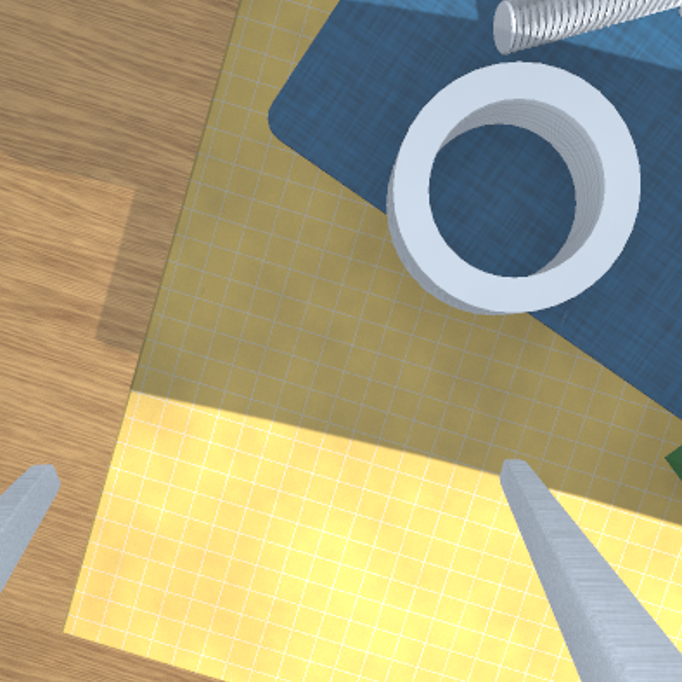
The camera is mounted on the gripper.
Range to the point at (355, 506)? Roughly is fine. Write numbers in words. -> twenty-four centimetres
Which lies at a shorter distance from the camera: the point at (338, 345) or the point at (56, 272)? -> the point at (338, 345)
Estimate depth: the point at (173, 113). Roughly is fine. Write numbers in words. -> eighty-five centimetres
Tell me the distance from the camera to the point at (469, 634). Roughly is fine. Write numbers in words. -> twenty-four centimetres
The point at (59, 156) vs the point at (675, 627): how much deeper into the scene is the first? Roughly is fine. Write numbers in words. -> sixty centimetres
What distance is there between the point at (355, 506) and the point at (675, 627)? Roughly is fine. Write numbers in words. -> seventeen centimetres
what's the real distance the point at (469, 634) to the point at (338, 345)
Roughly is fine. Write numbers in words. -> sixteen centimetres
